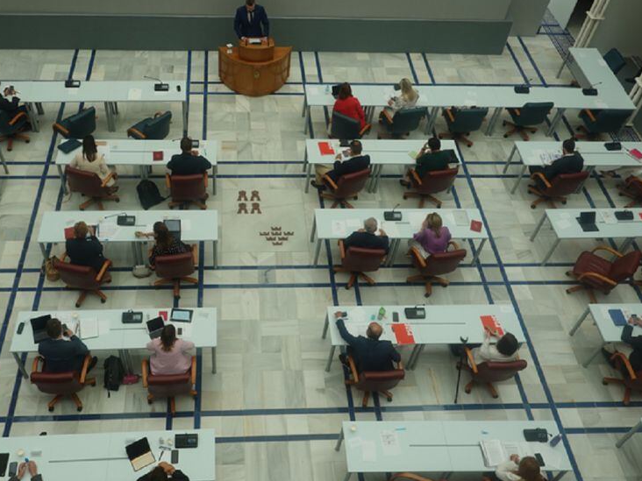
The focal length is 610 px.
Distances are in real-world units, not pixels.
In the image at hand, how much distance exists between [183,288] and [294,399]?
7.22 ft

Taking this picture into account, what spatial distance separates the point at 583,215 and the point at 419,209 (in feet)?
7.49

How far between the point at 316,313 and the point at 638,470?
4179 mm

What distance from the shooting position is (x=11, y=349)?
6595mm

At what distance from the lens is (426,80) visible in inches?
491

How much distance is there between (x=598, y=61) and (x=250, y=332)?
342 inches

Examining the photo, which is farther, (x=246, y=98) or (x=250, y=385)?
(x=246, y=98)

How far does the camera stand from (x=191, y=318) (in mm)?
7210

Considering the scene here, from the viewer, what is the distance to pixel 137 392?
7341 mm

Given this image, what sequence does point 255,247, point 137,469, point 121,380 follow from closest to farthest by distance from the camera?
point 137,469 → point 121,380 → point 255,247

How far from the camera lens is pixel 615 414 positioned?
801 centimetres

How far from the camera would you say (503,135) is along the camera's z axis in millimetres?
11441

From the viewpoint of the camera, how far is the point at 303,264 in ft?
29.4

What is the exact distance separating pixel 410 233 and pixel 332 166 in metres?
2.06

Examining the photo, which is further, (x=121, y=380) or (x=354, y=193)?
(x=354, y=193)

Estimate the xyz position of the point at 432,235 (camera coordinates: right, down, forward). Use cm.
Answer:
(149, -8, 841)

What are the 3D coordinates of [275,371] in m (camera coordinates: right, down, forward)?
(-0.58, 1.66, 7.77)

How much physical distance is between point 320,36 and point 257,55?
6.54 ft

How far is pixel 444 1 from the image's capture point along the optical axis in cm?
1240

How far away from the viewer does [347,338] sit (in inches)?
285

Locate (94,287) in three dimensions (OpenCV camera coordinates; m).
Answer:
(-2.97, 0.62, 7.80)

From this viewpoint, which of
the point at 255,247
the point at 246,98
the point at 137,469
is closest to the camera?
the point at 137,469
